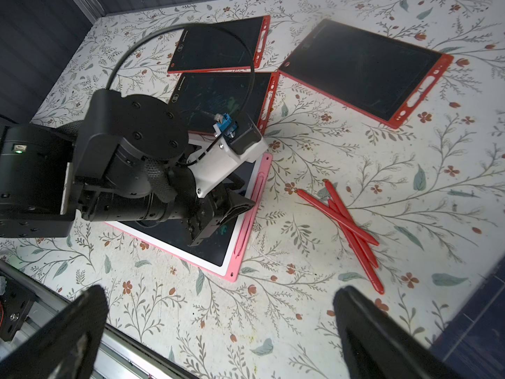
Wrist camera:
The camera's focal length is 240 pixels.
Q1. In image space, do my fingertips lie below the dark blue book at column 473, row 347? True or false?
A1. false

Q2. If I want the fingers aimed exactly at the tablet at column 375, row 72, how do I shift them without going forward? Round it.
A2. right 0.24 m, then up 0.04 m

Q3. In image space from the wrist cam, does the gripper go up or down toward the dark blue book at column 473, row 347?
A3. down

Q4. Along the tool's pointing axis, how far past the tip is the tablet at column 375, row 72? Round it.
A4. 0.34 m

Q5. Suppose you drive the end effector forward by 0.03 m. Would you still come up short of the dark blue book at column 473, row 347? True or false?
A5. true

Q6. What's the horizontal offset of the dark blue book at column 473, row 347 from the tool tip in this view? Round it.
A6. right 0.23 m

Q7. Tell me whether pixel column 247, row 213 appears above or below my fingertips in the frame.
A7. above

